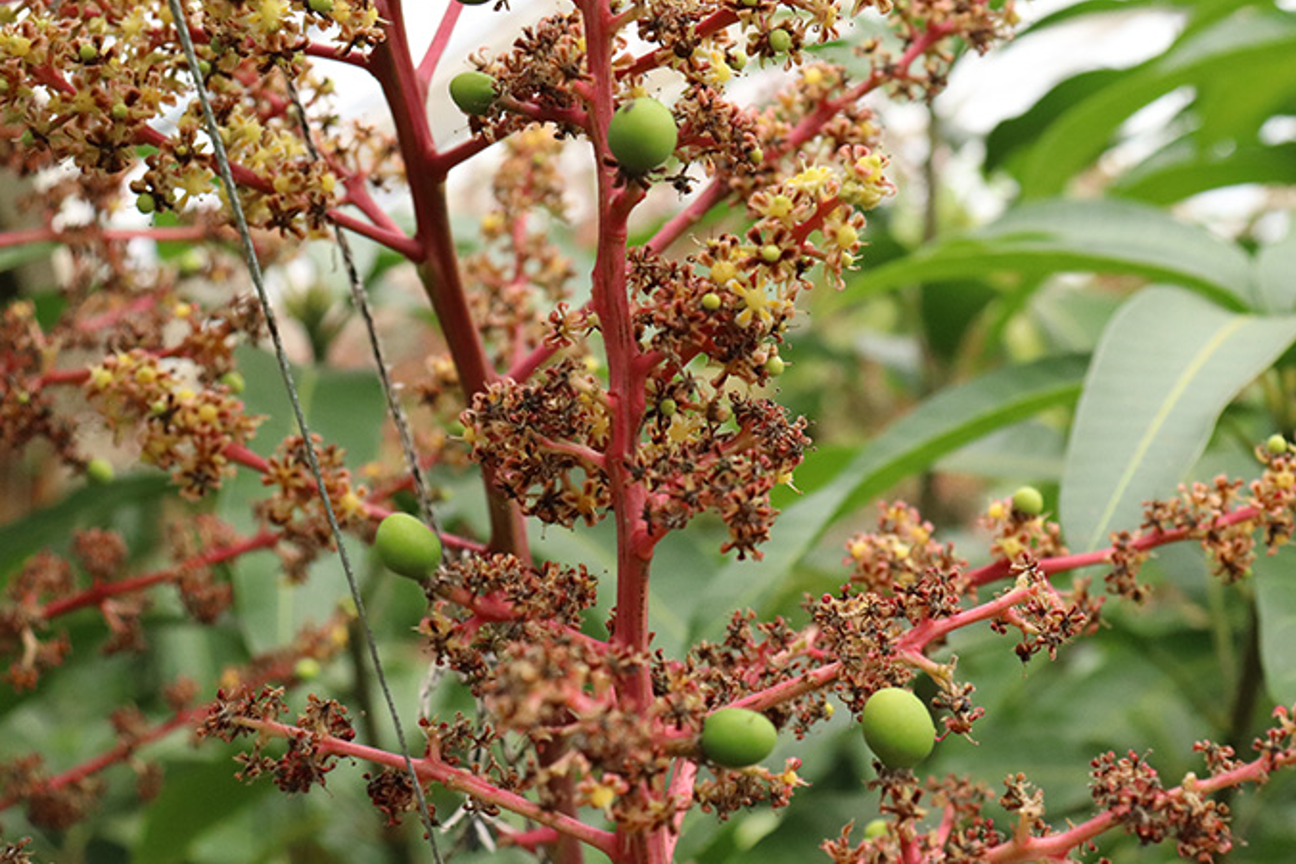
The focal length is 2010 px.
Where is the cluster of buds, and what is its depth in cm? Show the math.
Pixel: (171, 418)
Opposite edges: (96, 366), (232, 468)
Size in the image = √((232 - 96)² + (468 - 366)²) = 170 px
Real size ≈ 4.2 cm
Distance = focal length × real size / size in the image = 2010 × 4.2 / 170 = 49.7 cm
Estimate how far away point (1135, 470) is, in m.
0.591
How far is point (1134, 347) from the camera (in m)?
0.655
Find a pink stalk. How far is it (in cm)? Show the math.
Pixel: (154, 577)
Opposite edges: (43, 613), (277, 537)
Size in the image = √((277 - 43)² + (613 - 537)²) = 246 px
Real size ≈ 7.9 cm
Distance = focal length × real size / size in the image = 2010 × 7.9 / 246 = 64.5 cm
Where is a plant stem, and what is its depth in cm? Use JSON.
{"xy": [438, 240], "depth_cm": 47.9}
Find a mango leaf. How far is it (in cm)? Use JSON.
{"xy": [1220, 66], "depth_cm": 84.1}
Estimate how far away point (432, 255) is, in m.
0.480
